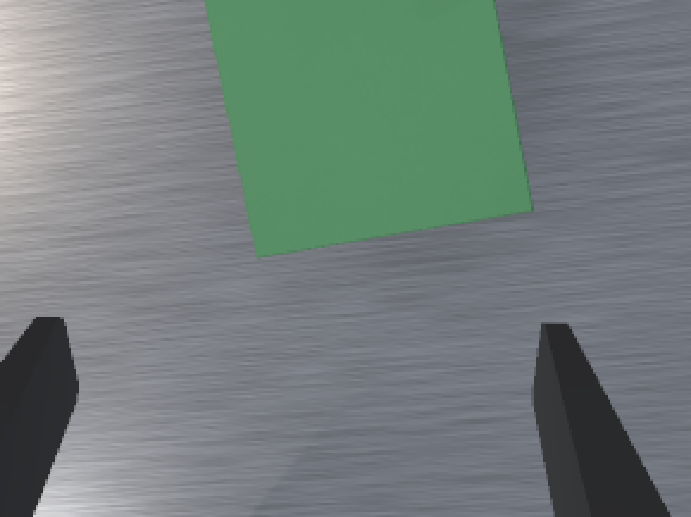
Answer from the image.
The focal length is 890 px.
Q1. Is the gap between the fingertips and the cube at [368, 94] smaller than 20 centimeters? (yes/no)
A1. Yes

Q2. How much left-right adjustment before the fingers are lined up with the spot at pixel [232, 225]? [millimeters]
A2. Looks like 28 millimeters to the left.

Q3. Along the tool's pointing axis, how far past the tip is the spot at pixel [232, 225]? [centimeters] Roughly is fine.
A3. 10 centimeters more.

